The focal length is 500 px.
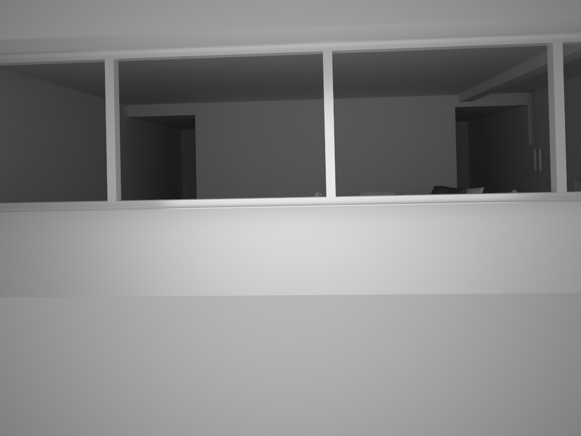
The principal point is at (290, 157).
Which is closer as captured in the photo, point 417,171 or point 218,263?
point 218,263

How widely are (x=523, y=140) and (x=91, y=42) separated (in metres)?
8.44

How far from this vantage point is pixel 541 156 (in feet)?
30.3

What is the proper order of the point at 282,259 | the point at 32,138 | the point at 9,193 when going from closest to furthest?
the point at 282,259
the point at 9,193
the point at 32,138

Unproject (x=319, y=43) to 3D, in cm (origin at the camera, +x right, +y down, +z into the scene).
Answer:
(25, -99, 435)

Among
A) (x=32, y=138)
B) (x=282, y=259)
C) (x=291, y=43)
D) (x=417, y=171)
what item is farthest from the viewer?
(x=417, y=171)

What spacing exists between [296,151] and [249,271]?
18.1ft

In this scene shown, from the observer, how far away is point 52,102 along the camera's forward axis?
24.2ft

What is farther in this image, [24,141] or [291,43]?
[24,141]

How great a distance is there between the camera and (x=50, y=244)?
15.8 ft

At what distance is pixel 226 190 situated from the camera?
10.1 meters

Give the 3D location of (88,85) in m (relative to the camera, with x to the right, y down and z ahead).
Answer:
(-3.11, -1.11, 7.68)

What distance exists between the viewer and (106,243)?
15.7ft

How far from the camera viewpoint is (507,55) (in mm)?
6172

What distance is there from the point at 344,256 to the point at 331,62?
1.78m

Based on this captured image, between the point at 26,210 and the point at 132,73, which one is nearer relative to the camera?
the point at 26,210

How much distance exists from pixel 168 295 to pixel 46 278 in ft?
3.93

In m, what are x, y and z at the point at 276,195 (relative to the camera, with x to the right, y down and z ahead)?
(-0.29, 0.75, 10.07)

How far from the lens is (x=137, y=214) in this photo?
4.76 metres

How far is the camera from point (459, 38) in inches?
168

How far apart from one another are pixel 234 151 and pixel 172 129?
3899 millimetres

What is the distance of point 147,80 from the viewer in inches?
291

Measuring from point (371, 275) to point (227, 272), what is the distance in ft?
4.42
